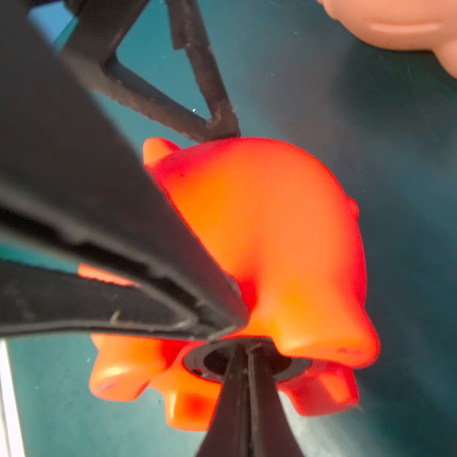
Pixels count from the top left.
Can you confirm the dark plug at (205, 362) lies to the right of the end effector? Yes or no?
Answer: no
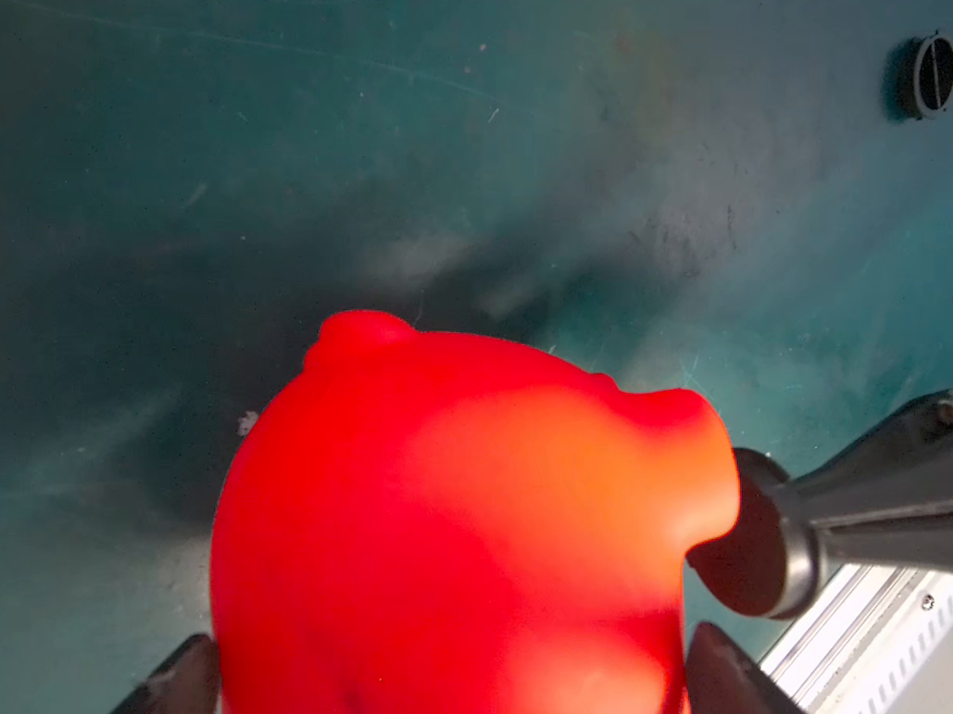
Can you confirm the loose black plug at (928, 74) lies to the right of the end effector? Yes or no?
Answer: yes
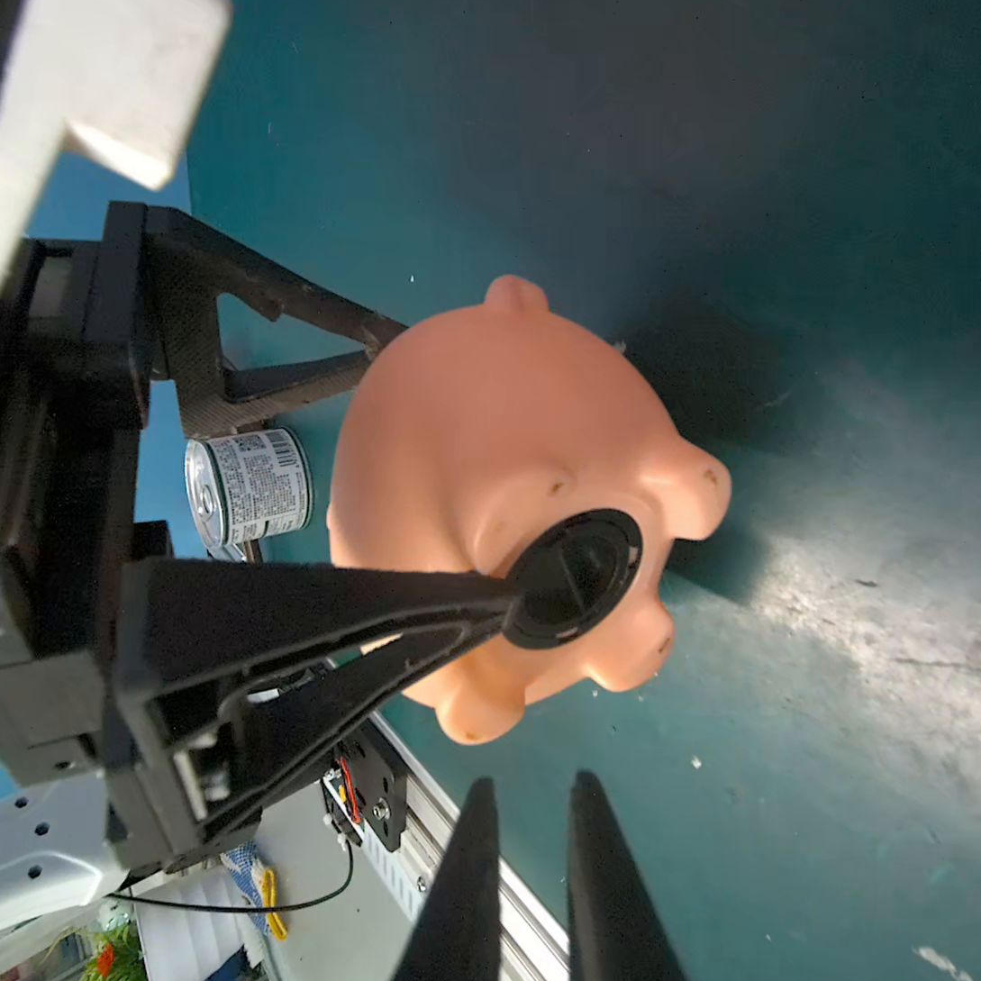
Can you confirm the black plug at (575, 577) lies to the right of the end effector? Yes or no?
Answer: yes
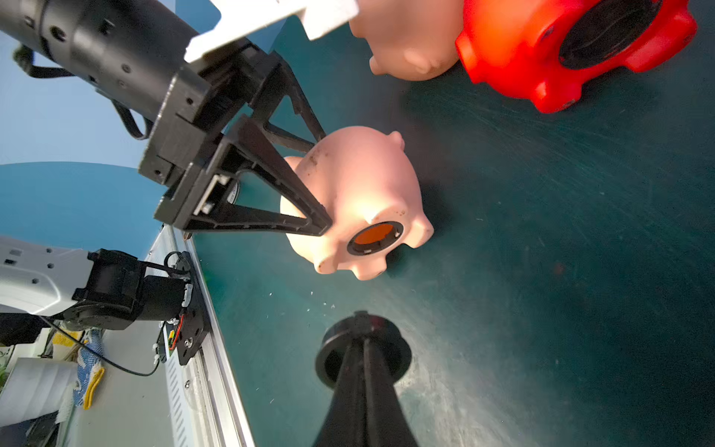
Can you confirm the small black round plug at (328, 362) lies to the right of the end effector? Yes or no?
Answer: no
